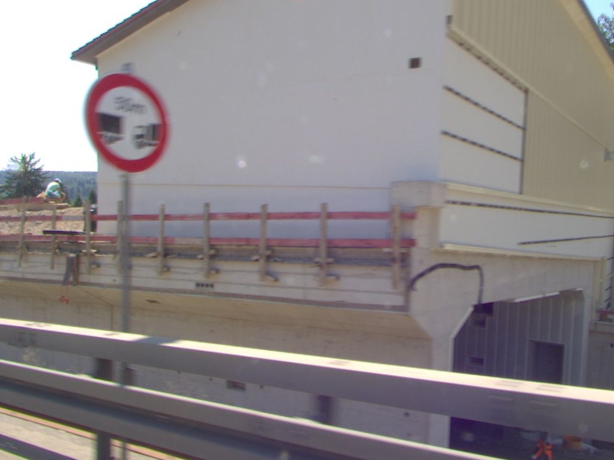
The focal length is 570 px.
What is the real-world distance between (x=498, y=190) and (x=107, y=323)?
11.6m

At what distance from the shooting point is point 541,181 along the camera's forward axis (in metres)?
15.9

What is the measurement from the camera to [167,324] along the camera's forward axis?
51.5 feet

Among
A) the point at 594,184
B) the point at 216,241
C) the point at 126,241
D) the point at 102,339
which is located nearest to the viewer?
the point at 216,241

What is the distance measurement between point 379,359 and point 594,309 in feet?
60.4

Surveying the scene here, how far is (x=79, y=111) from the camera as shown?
4.21m

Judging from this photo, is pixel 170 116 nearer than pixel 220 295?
Yes

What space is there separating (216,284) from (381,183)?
14.5ft

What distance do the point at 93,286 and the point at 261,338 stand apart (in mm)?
5055

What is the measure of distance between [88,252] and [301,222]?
634cm

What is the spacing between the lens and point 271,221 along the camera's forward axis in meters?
12.8

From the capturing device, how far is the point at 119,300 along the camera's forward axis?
16254 mm

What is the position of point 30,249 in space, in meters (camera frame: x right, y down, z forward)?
(-7.91, 0.56, 17.53)

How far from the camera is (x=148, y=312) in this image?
16.1 metres

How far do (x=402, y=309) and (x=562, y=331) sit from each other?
1824cm

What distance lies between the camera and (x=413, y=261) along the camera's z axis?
10151 mm

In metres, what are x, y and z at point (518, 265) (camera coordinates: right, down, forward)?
(5.91, 0.95, 15.54)

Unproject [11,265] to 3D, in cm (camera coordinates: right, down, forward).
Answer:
(-879, 103, 1827)

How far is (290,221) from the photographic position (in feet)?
41.0

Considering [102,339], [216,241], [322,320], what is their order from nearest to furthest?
[322,320] < [216,241] < [102,339]

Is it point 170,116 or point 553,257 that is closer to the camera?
point 170,116

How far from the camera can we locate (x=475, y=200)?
1204cm
